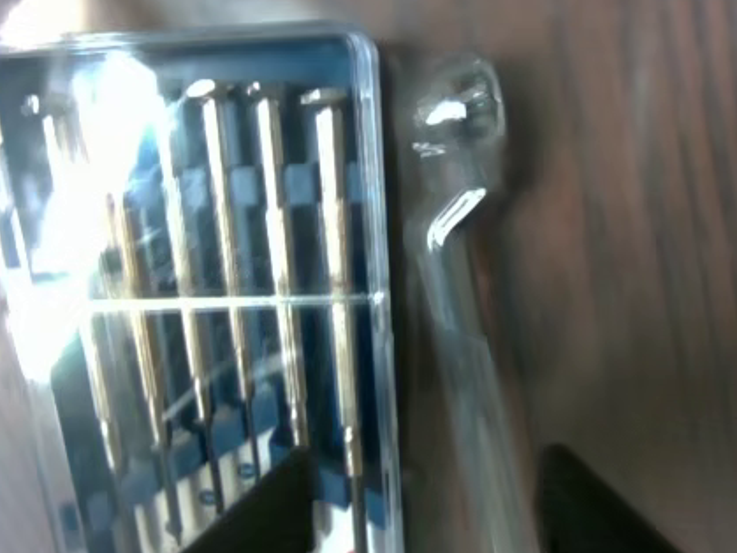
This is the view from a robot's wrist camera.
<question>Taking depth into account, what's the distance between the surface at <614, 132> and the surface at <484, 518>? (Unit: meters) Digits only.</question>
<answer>0.090</answer>
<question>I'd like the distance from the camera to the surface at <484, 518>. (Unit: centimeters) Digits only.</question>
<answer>13.0</answer>
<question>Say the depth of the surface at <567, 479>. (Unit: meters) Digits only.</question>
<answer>0.081</answer>
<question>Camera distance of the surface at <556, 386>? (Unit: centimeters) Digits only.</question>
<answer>12.0</answer>
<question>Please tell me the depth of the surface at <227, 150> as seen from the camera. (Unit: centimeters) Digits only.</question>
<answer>11.3</answer>
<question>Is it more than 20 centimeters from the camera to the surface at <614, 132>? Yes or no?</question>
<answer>no</answer>
